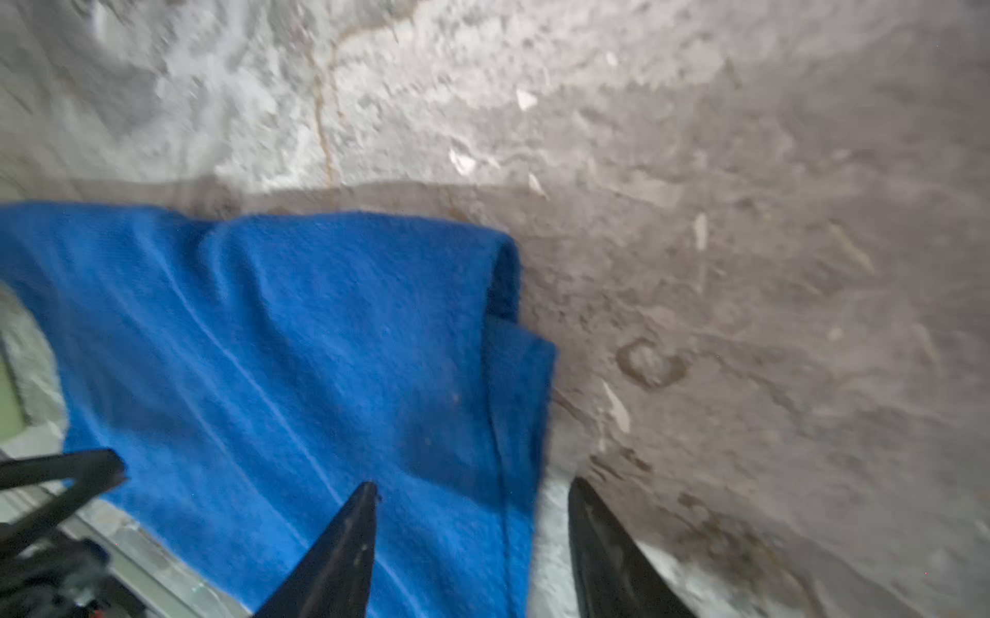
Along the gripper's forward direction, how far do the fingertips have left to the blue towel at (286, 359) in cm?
3.3
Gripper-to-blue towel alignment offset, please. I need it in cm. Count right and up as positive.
[-5.9, 2.1]
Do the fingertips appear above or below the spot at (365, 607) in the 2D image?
above
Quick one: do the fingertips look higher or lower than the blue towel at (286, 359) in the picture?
lower
